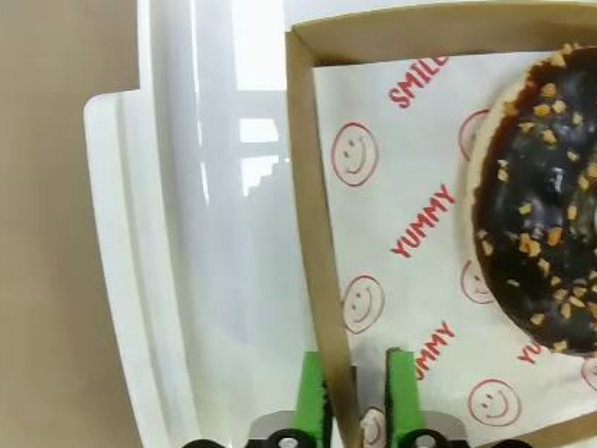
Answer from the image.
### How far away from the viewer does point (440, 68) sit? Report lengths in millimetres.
141 millimetres.

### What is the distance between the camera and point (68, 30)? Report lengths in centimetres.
14.6 centimetres.

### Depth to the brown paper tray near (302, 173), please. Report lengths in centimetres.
13.3 centimetres.

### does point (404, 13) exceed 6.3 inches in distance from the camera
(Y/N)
N.

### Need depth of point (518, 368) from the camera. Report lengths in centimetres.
16.0 centimetres.

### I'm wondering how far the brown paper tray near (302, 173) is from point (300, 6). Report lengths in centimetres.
4.9 centimetres.

